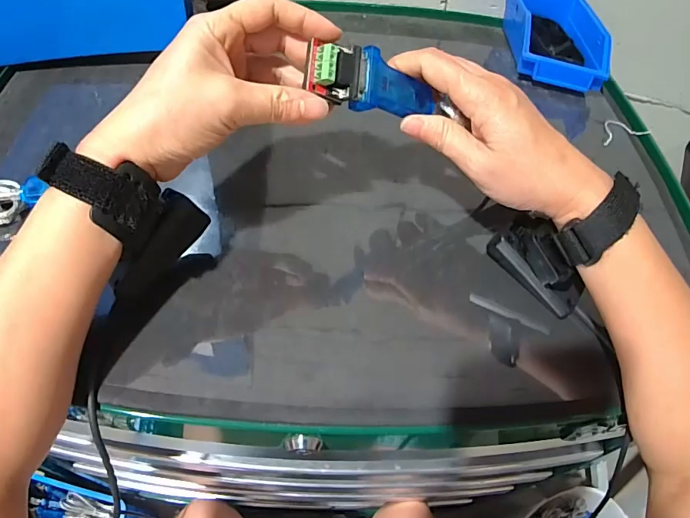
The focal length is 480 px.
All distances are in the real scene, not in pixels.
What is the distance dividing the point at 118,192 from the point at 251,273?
0.355 feet

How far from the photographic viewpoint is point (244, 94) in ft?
0.701

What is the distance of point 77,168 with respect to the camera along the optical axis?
0.196 meters

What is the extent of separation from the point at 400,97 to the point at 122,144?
0.511 feet

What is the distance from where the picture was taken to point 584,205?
236 millimetres

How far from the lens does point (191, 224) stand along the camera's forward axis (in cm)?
26.9

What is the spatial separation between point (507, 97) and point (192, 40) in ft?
0.555

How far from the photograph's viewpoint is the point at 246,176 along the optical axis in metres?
0.348

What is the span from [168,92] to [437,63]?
14.6 centimetres

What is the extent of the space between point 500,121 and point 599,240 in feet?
0.281

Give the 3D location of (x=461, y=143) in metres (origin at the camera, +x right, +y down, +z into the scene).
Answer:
(0.068, -0.064, 0.261)

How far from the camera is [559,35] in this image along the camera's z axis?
473mm

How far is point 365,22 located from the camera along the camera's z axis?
497 mm

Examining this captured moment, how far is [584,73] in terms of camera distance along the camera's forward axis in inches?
16.73

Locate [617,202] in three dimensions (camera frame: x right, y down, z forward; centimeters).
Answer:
(15.4, -2.8, 23.1)

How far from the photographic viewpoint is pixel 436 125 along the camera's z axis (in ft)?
0.877

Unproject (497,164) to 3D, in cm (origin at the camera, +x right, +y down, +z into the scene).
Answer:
(8.5, -5.0, 24.8)
